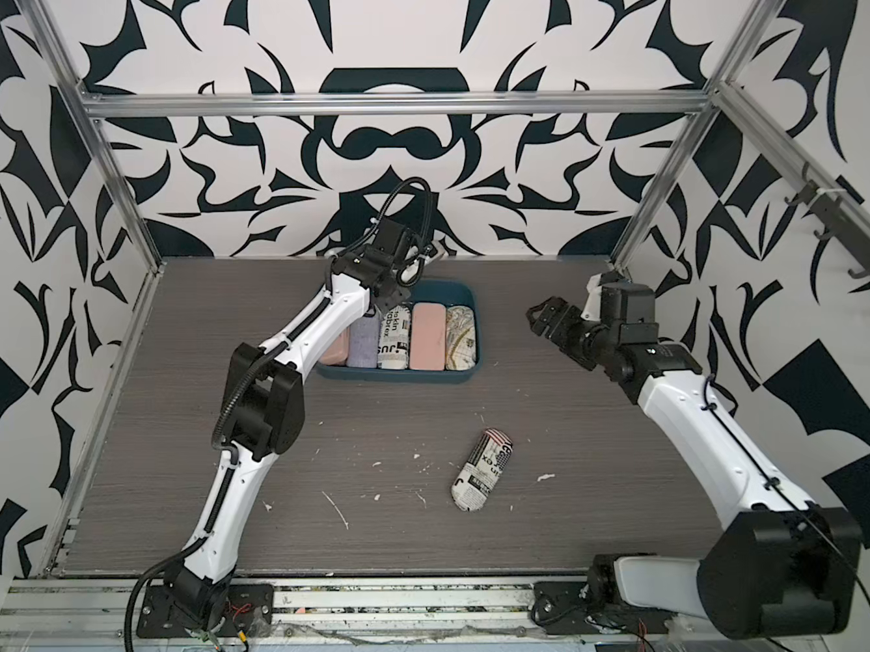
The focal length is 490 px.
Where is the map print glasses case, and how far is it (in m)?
(461, 325), 1.015 m
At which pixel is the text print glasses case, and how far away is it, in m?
(393, 345), 0.984 m
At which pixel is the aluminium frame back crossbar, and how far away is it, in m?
(91, 103), 0.931 m
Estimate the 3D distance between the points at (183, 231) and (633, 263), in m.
1.130
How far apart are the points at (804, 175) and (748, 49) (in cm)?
31.6
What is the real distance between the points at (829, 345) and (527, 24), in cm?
69.1
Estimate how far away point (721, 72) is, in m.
0.898
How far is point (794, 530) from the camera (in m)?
0.443
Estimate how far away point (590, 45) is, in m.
0.885
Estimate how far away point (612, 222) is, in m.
1.201
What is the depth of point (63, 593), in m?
0.785
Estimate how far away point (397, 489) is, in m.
0.879
